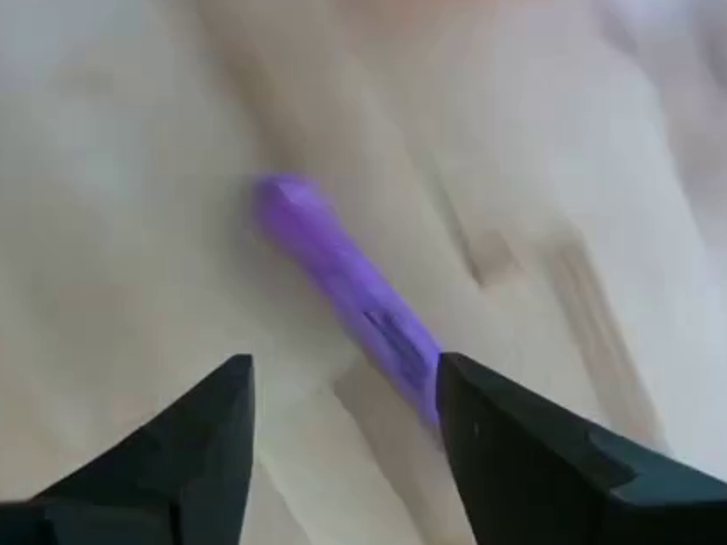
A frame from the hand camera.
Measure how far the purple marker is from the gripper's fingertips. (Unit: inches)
2.7
